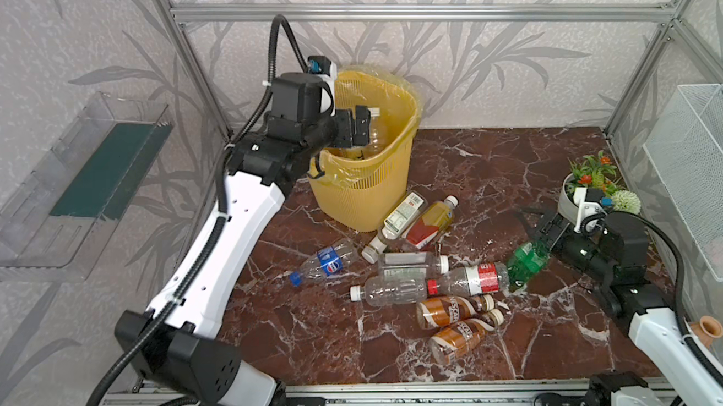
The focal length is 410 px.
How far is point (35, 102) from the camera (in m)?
0.634
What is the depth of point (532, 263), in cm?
92.9
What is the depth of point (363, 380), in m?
0.797
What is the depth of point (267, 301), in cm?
90.2
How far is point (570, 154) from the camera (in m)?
1.179
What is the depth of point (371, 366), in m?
0.816
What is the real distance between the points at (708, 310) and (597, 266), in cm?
44.4
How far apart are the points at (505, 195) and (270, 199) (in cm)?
73.9
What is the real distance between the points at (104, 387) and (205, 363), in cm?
8.3
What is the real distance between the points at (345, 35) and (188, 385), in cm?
83.5
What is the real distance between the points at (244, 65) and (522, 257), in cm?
86.7
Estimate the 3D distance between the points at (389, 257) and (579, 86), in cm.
73.2
